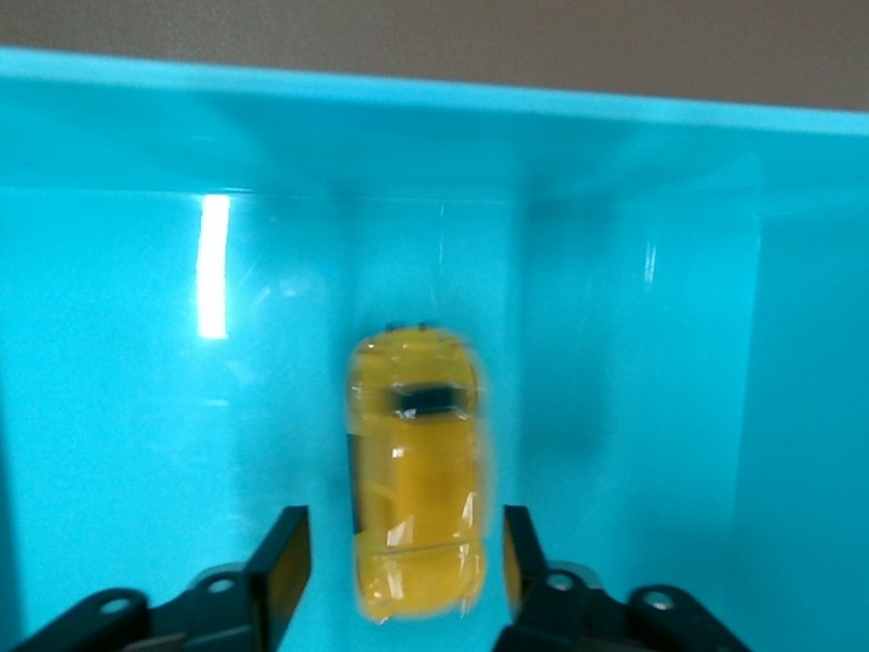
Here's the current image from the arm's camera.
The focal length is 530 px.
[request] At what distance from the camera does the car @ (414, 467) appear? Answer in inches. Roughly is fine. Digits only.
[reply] 6
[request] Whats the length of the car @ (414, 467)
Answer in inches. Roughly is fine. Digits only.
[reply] 4
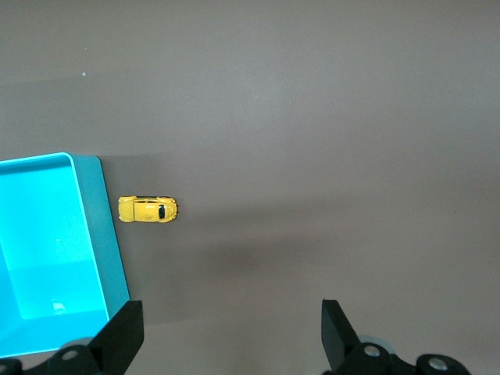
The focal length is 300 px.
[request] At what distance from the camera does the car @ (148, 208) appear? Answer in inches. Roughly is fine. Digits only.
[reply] 21
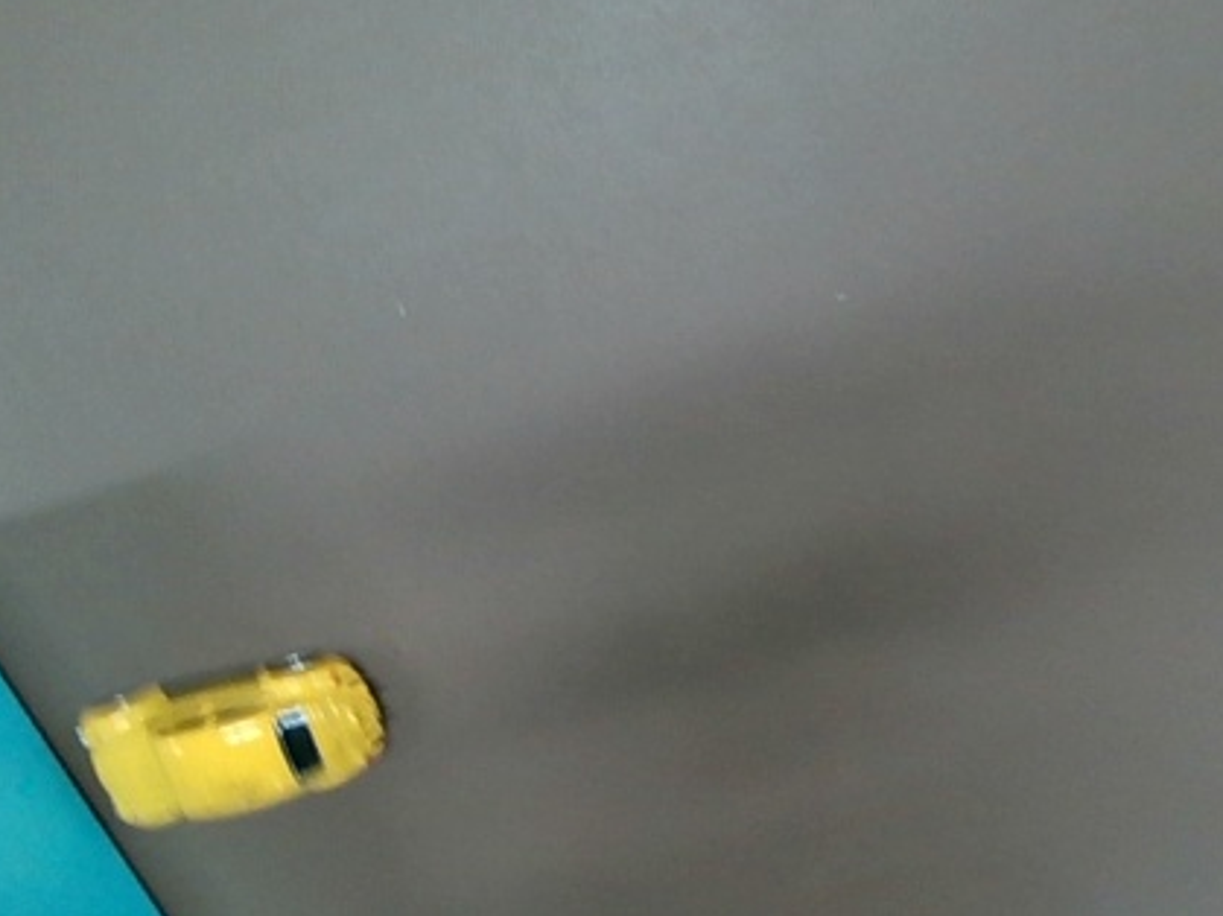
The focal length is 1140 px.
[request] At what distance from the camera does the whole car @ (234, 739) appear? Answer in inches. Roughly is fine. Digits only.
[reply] 15
